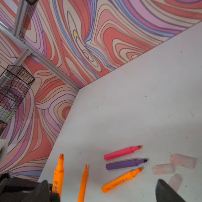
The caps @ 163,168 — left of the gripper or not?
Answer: no
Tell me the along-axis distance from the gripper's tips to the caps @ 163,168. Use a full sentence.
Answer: Projected onto the approach axis, the distance from the fingertips to the caps @ 163,168 comes to 0.116 metres.
